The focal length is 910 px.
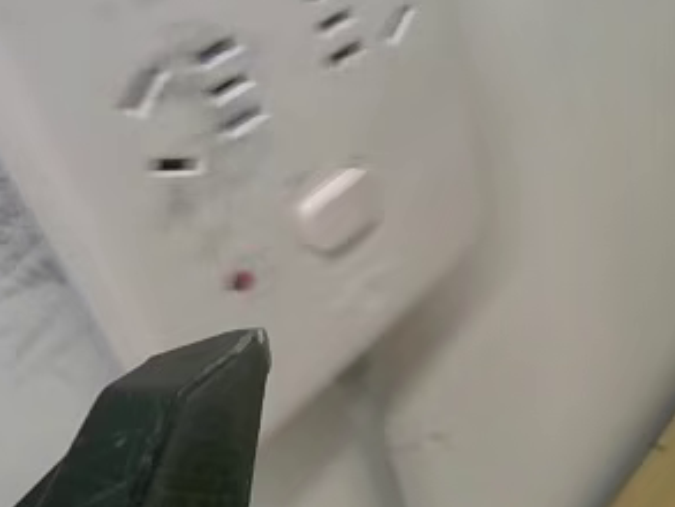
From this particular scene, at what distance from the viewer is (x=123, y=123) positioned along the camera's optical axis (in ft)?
0.47

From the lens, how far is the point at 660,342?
36.1cm

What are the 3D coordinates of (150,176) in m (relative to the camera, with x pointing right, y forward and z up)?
(-0.029, 0.148, 0.012)

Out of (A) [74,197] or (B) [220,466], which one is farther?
(A) [74,197]

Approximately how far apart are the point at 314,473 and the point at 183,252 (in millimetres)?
92

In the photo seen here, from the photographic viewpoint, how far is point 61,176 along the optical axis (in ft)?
0.46

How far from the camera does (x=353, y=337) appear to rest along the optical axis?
19.0 cm

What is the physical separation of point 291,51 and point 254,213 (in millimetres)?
29

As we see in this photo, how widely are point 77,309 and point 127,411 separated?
10.0 cm

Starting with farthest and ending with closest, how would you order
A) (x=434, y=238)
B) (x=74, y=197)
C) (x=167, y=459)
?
1. (x=434, y=238)
2. (x=74, y=197)
3. (x=167, y=459)

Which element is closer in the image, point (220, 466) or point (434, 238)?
point (220, 466)

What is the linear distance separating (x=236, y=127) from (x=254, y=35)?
0.01m

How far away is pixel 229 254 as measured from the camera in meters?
0.16

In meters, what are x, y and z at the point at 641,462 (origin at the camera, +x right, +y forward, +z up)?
(0.128, 0.372, -0.088)

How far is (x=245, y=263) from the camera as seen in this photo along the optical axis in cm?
16.5

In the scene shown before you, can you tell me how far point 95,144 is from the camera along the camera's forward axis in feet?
0.46

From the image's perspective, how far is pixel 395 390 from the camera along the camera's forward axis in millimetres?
243

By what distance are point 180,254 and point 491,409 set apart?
155 millimetres

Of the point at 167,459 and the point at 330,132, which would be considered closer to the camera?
the point at 167,459

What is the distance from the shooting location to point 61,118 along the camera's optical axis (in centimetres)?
13.7

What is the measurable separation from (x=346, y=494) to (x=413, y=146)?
100 millimetres

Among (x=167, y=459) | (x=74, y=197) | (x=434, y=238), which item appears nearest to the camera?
(x=167, y=459)

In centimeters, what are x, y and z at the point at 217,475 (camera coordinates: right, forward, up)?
(-1.0, 8.1, -1.9)
